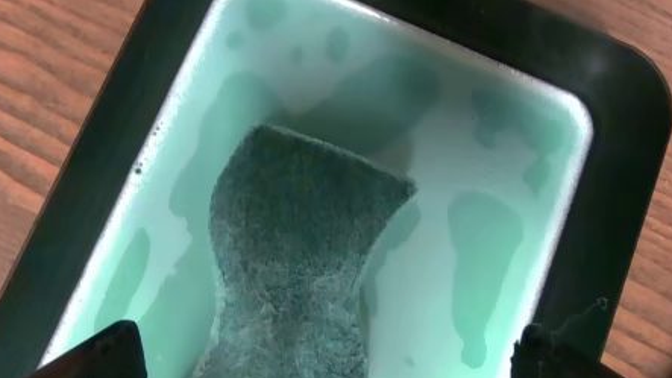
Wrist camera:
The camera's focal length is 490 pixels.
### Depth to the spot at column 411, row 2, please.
210 mm

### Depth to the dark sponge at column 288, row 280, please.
166 mm

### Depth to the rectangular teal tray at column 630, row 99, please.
217 mm

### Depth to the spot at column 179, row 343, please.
190 mm

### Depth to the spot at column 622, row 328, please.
210 mm

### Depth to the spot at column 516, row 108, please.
211 mm

